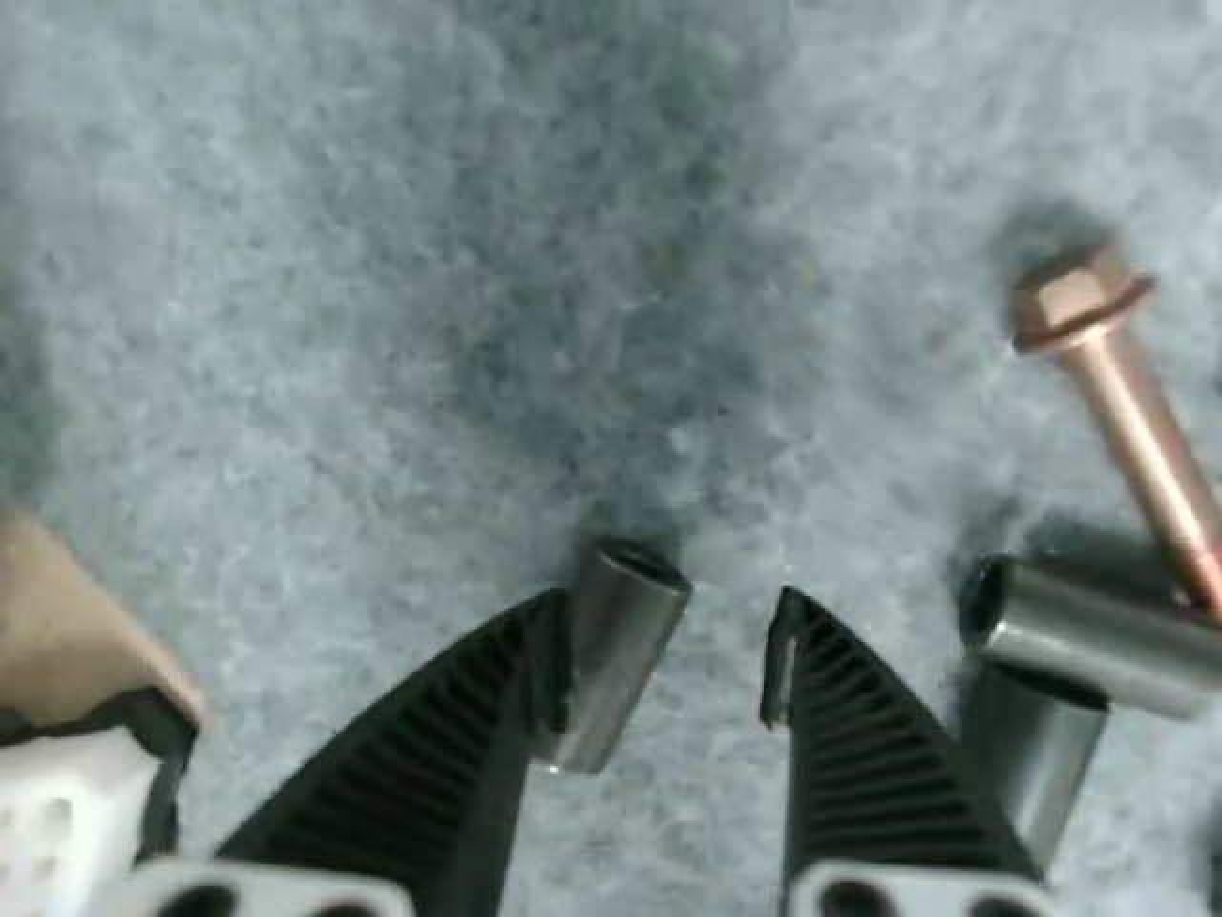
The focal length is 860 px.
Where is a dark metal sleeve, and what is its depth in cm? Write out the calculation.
Location: (1152, 658)
Opposite edges: (1080, 683), (1107, 593)
Span in pixels = √((1107 - 1080)² + (683 - 593)²) = 94 px
Physical span ≈ 1.4 cm
Depth = focal length × physical span / span in pixels = 860 × 1.4 / 94 = 12.8 cm
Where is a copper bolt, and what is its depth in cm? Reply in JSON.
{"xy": [1072, 310], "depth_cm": 12.0}
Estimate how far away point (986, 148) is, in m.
0.129
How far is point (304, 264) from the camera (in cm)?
13.9
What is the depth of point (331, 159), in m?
0.137
